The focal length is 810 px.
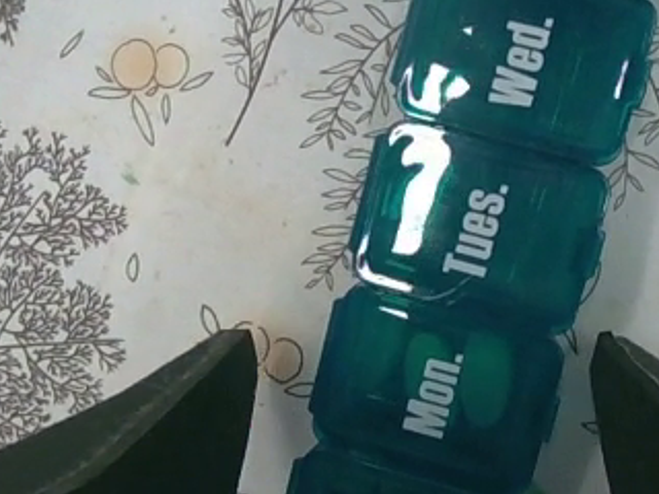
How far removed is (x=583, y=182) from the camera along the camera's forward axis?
12.7 cm

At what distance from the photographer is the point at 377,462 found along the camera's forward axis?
13.6cm

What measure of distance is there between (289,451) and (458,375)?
0.155ft

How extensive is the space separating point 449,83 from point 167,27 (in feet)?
0.214

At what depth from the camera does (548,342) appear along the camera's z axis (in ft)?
0.422

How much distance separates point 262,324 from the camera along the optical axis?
0.537 ft

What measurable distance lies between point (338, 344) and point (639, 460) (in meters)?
0.052

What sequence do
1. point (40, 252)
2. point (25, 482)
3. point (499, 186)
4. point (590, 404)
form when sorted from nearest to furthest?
point (25, 482) → point (499, 186) → point (590, 404) → point (40, 252)

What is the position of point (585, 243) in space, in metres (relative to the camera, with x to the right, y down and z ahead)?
(0.042, -0.001, 0.127)

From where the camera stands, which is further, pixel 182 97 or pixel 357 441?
pixel 182 97

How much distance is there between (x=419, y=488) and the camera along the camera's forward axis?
0.440 ft

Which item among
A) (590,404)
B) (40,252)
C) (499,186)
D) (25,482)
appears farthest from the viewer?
(40,252)

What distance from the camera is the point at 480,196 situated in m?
0.130

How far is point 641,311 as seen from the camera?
147 millimetres

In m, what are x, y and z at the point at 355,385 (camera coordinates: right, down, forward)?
(0.005, 0.023, 0.136)

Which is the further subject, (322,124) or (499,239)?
(322,124)

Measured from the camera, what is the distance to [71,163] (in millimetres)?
172

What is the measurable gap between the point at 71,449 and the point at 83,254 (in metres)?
0.084

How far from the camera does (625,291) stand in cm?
14.7

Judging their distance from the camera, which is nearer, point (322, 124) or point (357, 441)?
point (357, 441)

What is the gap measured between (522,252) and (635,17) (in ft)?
0.136

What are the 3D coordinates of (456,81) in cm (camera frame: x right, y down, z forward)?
(2.1, -2.7, 13.0)

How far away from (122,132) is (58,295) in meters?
0.036
